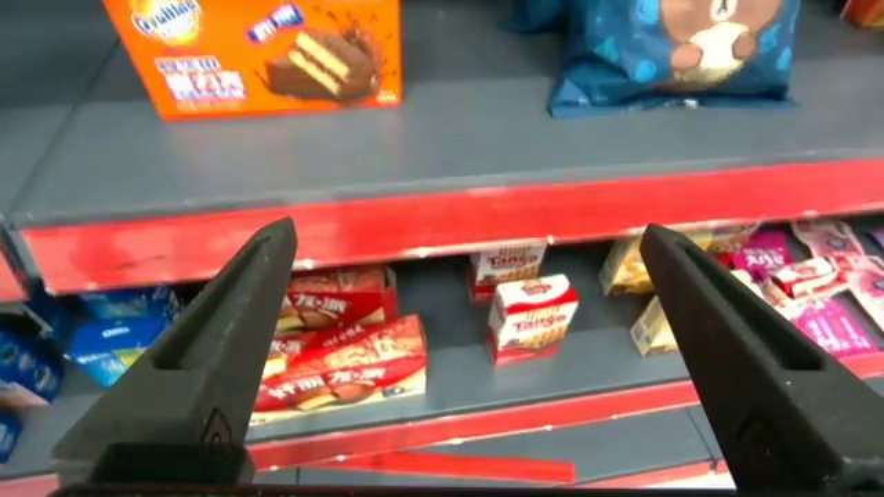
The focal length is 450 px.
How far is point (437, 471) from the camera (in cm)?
60.7
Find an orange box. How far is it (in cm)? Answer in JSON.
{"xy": [235, 57], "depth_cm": 29.1}
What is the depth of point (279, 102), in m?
0.32
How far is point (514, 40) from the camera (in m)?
0.41
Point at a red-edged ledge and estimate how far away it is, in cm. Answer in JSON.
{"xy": [163, 249], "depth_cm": 26.8}
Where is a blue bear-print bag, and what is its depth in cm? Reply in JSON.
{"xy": [658, 53], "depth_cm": 30.2}
